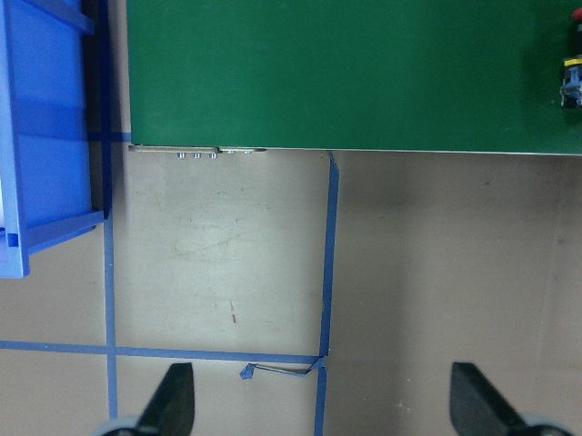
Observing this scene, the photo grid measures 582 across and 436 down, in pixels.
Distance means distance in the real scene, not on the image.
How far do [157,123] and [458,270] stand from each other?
1.112 feet

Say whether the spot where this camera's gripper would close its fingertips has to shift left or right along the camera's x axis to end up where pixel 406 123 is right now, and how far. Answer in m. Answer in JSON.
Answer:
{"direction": "right", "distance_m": 0.085}

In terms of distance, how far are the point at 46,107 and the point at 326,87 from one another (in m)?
0.241

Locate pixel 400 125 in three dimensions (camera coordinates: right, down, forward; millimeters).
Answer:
(92, -81, 364)

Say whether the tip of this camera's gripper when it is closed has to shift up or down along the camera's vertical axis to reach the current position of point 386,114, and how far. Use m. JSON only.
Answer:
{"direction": "up", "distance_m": 0.148}

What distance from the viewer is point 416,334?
467 millimetres

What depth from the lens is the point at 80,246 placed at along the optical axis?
458 millimetres

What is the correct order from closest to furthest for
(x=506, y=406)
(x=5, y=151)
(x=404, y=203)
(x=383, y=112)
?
(x=506, y=406) → (x=5, y=151) → (x=383, y=112) → (x=404, y=203)

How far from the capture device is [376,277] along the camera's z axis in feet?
1.504

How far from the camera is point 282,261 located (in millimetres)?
458

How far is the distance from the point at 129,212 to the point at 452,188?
0.343 m

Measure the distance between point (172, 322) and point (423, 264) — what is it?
283mm

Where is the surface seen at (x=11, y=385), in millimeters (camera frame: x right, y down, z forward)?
(-326, 192, 485)

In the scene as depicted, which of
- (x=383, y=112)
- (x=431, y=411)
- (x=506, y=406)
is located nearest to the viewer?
(x=506, y=406)

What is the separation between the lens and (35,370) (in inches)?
18.96

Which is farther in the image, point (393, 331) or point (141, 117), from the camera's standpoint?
point (393, 331)

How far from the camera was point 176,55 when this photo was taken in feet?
1.177

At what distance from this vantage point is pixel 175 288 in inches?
18.27

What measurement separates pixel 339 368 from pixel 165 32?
1.254ft

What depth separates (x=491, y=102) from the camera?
0.361 metres

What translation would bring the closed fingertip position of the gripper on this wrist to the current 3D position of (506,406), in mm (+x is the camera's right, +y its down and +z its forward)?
(46, -6, -45)

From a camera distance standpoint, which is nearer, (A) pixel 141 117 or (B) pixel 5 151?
(B) pixel 5 151

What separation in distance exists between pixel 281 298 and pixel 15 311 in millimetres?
299

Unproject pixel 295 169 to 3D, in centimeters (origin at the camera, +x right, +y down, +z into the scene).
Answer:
(0.2, -5.3, 44.3)

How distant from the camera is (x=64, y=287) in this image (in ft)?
1.528

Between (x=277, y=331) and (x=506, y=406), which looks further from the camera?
(x=277, y=331)

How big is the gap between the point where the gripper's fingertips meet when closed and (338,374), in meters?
0.339
